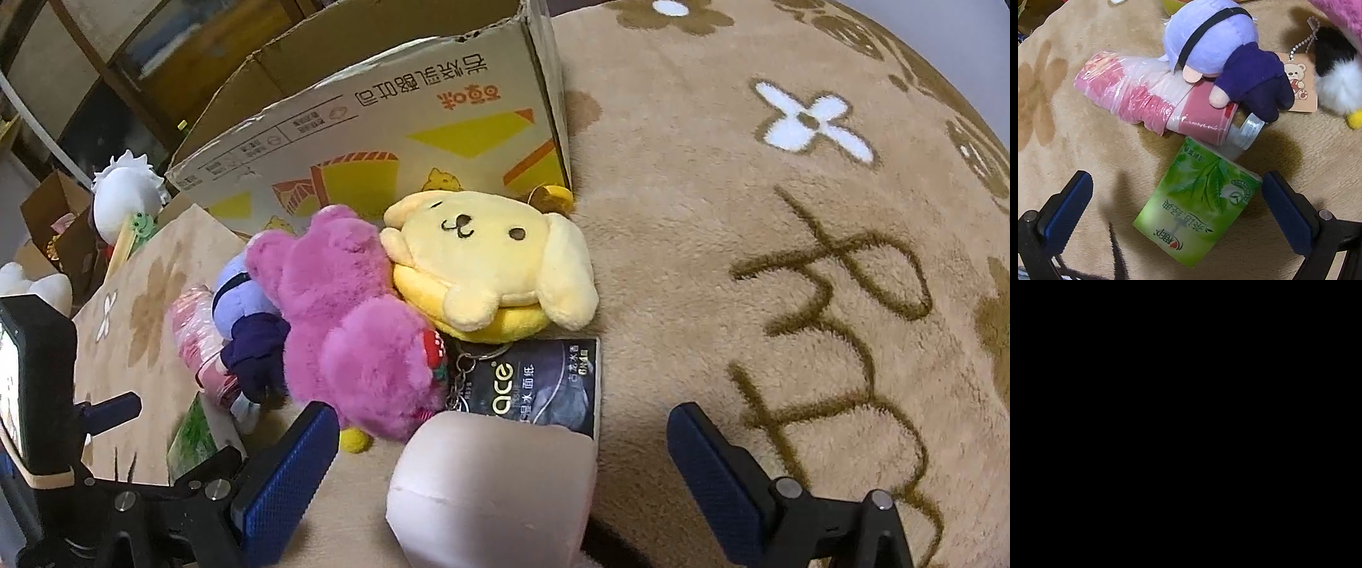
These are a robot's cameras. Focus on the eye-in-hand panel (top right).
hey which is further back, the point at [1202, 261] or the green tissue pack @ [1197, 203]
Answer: The point at [1202, 261].
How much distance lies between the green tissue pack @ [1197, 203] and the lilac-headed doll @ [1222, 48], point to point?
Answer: roughly 9.2 cm
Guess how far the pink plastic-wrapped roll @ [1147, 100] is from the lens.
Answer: Estimated at 13.1 cm.
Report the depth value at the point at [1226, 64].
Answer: Looks like 11.6 cm.
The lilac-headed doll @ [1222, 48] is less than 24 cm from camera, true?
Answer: Yes.
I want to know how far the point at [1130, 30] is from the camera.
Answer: About 17.7 cm from the camera.
